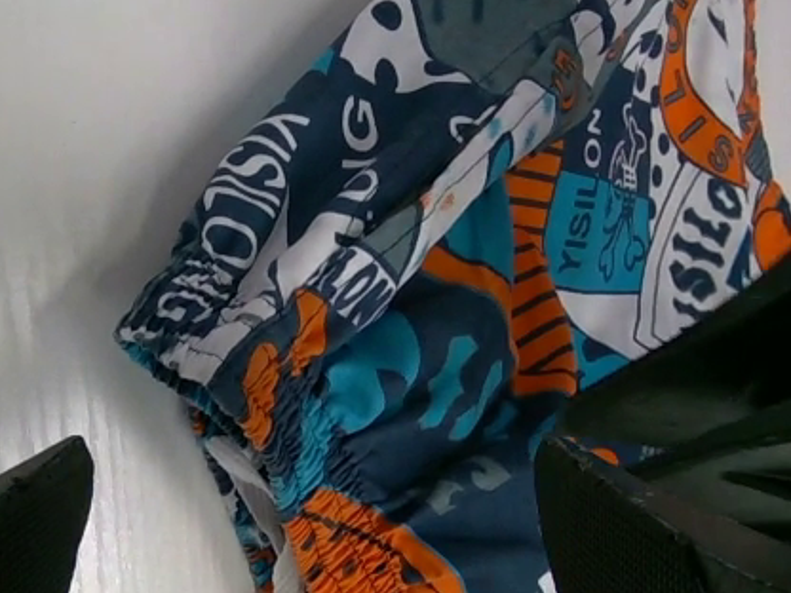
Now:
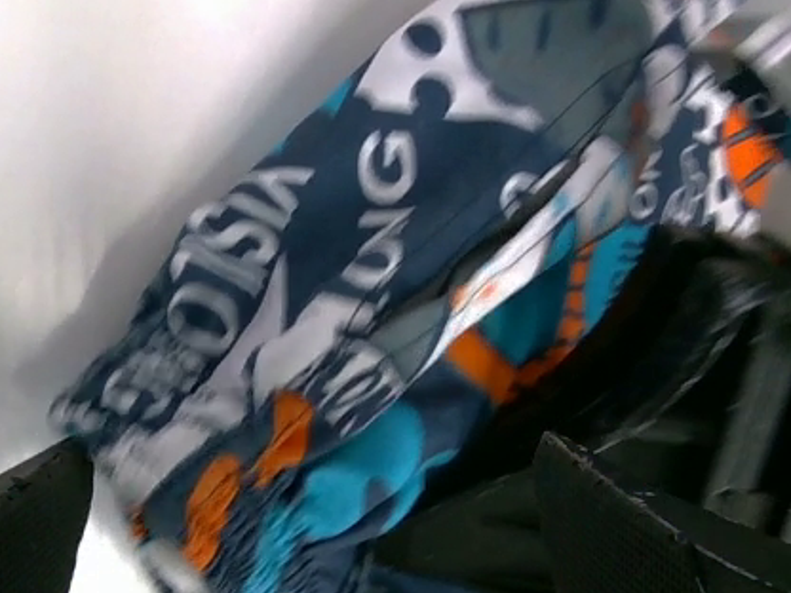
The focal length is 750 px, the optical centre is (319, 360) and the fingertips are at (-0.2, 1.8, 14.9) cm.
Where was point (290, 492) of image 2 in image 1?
[318, 387]
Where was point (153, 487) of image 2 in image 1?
[216, 367]
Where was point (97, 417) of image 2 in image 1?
[155, 331]
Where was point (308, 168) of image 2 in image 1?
[305, 117]
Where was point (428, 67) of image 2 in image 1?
[390, 39]
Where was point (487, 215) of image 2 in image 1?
[442, 143]
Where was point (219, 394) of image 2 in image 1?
[252, 298]
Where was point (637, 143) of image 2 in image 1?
[562, 82]
